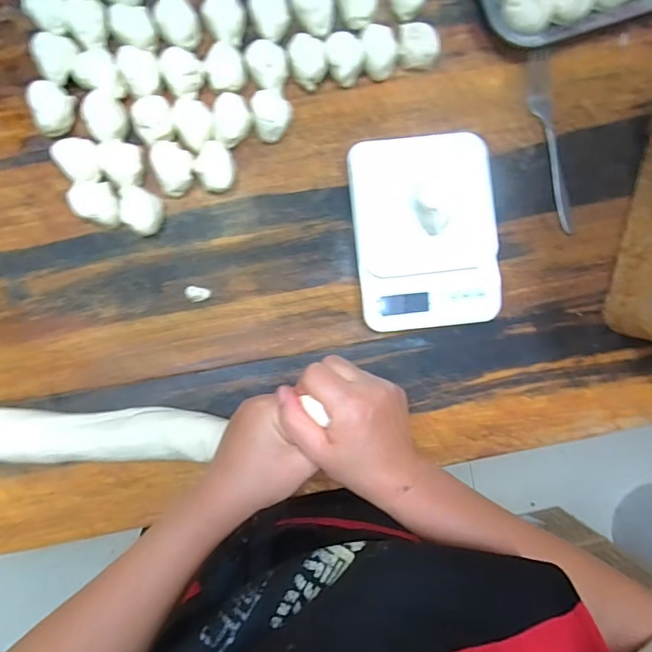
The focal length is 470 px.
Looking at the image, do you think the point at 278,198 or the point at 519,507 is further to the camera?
the point at 519,507

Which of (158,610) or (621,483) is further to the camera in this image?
(621,483)

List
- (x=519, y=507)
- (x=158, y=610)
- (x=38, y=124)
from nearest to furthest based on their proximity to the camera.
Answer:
(x=158, y=610) → (x=38, y=124) → (x=519, y=507)

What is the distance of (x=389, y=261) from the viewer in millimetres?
497

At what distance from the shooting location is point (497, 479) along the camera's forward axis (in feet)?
4.619

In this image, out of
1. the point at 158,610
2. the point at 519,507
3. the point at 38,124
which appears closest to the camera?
the point at 158,610

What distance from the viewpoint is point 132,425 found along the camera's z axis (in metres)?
0.475

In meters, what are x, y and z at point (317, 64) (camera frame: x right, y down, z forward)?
(-0.009, -0.279, 0.500)

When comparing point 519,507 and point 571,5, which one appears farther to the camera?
point 519,507

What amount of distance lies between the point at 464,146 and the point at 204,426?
0.391m

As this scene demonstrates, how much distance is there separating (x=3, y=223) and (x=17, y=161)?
2.78 inches

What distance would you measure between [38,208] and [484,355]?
1.688 feet

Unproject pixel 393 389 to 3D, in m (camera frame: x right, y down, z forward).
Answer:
(0.052, 0.049, 0.359)

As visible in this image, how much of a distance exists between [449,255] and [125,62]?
1.298 ft

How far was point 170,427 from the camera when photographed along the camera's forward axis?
1.533ft

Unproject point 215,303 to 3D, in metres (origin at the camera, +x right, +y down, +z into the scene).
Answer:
(-0.121, -0.025, 0.512)

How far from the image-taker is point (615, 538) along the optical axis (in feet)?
4.603

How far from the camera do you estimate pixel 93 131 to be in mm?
488

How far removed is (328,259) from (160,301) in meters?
0.189

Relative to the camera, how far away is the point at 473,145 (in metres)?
0.493

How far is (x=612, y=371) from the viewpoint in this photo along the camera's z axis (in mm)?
539

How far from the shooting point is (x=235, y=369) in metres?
0.517

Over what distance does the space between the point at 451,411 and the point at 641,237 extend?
27.2cm
